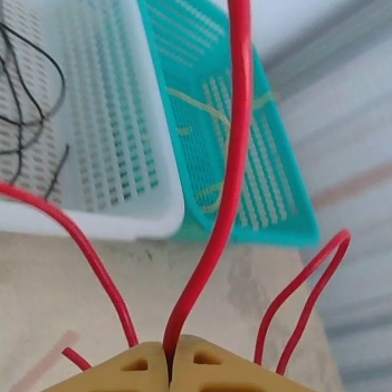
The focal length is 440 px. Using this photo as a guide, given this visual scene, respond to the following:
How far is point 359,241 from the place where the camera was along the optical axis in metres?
0.76

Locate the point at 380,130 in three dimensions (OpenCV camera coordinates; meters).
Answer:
(0.311, -0.112, 0.762)

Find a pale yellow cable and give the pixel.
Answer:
(215, 112)

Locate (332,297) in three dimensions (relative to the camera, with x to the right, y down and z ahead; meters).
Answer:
(0.236, 0.177, 0.772)

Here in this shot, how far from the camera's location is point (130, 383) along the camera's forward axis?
7.2 centimetres

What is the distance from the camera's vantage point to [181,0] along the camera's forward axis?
57.0cm

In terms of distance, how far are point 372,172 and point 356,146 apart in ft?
0.18

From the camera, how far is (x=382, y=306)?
72.2 centimetres

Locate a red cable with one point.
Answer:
[229, 159]

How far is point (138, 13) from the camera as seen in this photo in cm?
43.1

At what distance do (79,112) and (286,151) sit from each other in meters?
0.30

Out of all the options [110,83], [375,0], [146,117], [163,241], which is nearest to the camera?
[146,117]

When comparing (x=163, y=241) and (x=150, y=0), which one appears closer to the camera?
(x=163, y=241)

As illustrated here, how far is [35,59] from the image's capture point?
435mm

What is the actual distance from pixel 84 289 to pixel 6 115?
17.0cm

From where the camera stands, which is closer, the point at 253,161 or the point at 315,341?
the point at 253,161

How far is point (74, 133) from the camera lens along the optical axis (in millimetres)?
419

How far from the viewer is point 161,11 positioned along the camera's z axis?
22.47 inches

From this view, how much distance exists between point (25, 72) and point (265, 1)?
1.628ft
